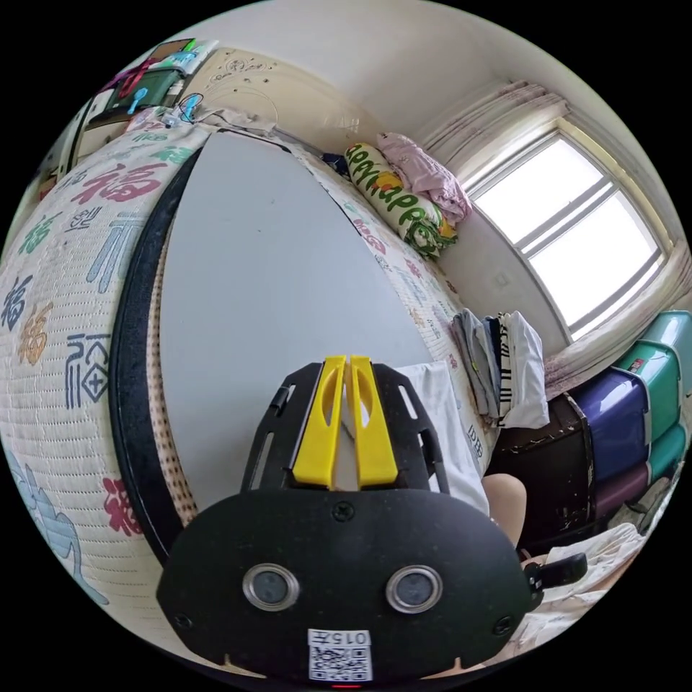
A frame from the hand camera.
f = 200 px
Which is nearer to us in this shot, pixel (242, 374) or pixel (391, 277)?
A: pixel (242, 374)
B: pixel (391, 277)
A: pixel (242, 374)
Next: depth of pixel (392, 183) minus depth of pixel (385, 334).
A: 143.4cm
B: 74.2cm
B: 74.2cm
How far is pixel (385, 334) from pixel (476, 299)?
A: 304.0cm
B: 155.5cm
B: 155.5cm
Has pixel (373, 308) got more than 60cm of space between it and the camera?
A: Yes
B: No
B: No
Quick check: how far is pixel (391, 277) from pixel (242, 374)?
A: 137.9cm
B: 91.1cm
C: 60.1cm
C: 60.1cm
